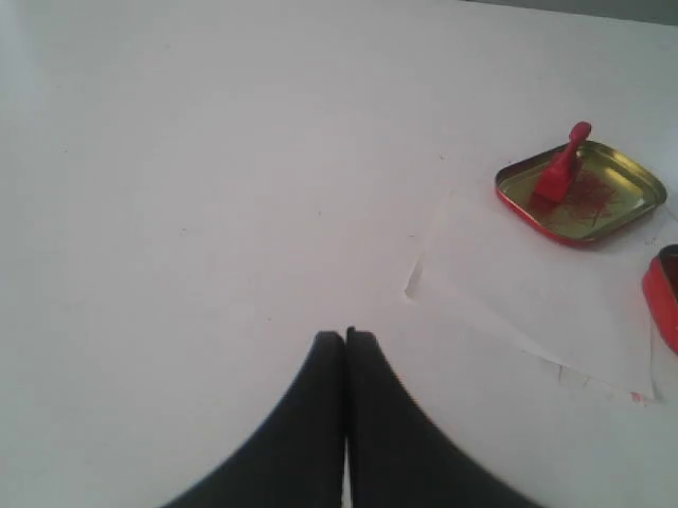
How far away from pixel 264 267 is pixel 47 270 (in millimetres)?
115

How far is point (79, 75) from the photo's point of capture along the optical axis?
435 mm

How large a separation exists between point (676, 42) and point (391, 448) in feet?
2.57

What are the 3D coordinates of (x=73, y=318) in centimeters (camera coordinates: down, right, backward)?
(4.4, -13.2, -26.3)

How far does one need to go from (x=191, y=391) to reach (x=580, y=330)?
21.6 cm

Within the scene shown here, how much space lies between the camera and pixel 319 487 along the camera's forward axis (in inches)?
2.49

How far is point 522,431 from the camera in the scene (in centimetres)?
25.1

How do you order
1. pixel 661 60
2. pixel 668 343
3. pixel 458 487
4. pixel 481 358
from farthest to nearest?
pixel 661 60, pixel 668 343, pixel 481 358, pixel 458 487

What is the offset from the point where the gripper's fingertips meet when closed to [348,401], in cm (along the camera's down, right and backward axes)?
(0.0, 0.0, 2.3)

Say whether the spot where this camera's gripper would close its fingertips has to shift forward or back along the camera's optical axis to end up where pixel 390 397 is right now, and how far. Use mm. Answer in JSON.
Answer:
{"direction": "back", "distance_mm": 33}

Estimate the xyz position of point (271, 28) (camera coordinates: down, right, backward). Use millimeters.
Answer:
(-217, -70, -562)

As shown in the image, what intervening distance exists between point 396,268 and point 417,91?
238 millimetres

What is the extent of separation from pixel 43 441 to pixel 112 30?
1.348ft

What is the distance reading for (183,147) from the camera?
0.38 meters

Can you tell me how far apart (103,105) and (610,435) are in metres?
0.40

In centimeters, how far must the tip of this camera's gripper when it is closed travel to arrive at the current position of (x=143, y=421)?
14.9

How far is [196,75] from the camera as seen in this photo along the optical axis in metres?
0.46

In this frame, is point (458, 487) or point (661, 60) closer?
point (458, 487)

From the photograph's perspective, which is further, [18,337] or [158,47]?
[158,47]

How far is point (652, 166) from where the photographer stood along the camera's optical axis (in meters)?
0.44

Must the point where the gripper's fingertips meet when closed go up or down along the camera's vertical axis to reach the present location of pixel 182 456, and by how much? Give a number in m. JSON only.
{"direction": "down", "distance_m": 0.063}

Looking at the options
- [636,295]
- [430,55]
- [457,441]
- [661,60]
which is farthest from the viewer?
[661,60]

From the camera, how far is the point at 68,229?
307 mm

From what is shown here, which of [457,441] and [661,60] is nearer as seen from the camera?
[457,441]

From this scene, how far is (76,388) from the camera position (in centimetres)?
23.7

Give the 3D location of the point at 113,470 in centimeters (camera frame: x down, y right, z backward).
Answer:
(9.7, -9.0, -21.4)

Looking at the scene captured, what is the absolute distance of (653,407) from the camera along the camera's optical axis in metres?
0.27
